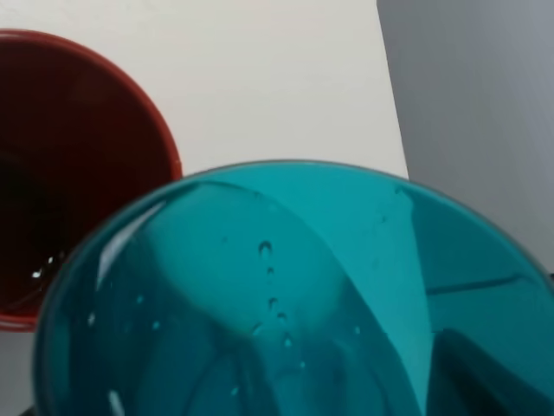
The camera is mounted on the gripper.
Give me the range from the camera to the point at x=2, y=259. Tell me briefly.
Answer:
It's about 21 centimeters away.
How far does the camera sit from the point at x=12, y=348? Tell me briefly.
Answer:
That's 22 centimeters.
How far back from the lens is the point at x=177, y=131? Tell me briefly.
Answer:
It's 27 centimeters away.
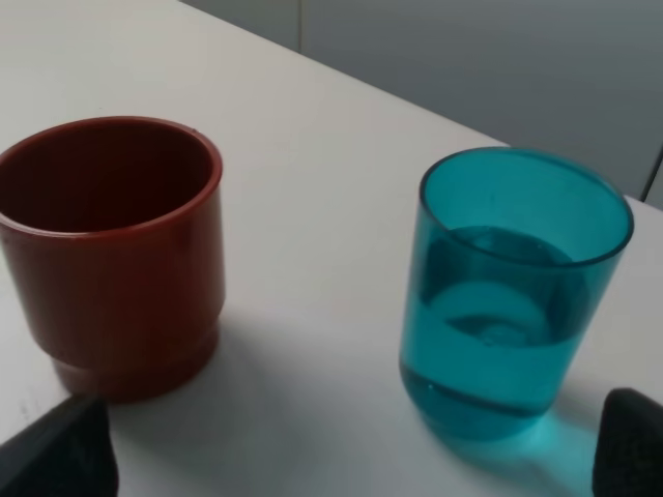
Give me the range from the camera to the red cup at x=112, y=254. Tell me briefly.
Answer:
It's about 20 centimeters away.
How far does the camera sit from the point at x=627, y=25? Tell me briefly.
Answer:
That's 48 centimeters.
How far back from the lens is the teal cup at x=515, y=291? Tell me briefly.
Answer:
It's 20 centimeters away.
